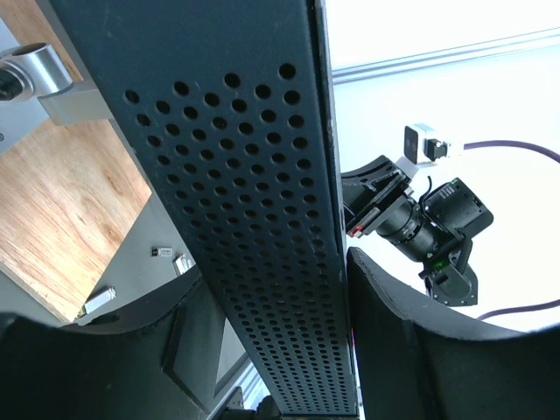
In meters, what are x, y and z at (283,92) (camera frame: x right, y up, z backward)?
(0.000, 0.022, -0.063)

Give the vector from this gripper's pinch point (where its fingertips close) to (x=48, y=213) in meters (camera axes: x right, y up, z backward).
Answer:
(-0.243, 0.016, -0.198)

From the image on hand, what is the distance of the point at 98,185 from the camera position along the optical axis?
418 mm

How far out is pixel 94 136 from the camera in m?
0.419

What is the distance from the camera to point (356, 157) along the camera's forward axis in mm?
930

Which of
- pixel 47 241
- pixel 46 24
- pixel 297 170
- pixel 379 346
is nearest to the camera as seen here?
pixel 379 346

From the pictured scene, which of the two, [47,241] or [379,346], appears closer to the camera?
[379,346]

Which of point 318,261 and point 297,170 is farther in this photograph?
point 318,261

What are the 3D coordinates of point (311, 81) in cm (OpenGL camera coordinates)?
(0.5, 2.3, -6.2)

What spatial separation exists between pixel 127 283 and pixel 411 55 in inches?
33.55

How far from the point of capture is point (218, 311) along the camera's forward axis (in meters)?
0.118

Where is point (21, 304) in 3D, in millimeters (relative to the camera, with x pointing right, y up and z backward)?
(-250, -89, -321)

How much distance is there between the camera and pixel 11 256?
1.011ft

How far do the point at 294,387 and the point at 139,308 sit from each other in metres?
0.049

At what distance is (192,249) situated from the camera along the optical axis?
9.6 centimetres

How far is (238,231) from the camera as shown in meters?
0.090

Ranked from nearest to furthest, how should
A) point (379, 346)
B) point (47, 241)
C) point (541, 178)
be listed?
point (379, 346) → point (47, 241) → point (541, 178)

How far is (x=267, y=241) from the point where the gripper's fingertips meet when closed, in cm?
5.9

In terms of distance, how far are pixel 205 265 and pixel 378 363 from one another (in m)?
0.076

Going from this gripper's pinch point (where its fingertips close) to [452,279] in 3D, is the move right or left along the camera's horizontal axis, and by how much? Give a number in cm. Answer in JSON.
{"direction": "right", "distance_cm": 21.6}

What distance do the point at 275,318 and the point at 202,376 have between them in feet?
0.151

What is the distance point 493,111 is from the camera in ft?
2.864

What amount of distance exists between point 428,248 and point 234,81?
435mm

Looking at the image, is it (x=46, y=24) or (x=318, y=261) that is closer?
(x=318, y=261)

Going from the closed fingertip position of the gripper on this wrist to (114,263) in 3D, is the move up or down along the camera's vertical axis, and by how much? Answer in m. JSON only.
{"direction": "down", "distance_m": 0.051}

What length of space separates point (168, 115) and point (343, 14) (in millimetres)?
849

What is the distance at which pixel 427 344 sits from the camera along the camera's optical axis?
0.032m
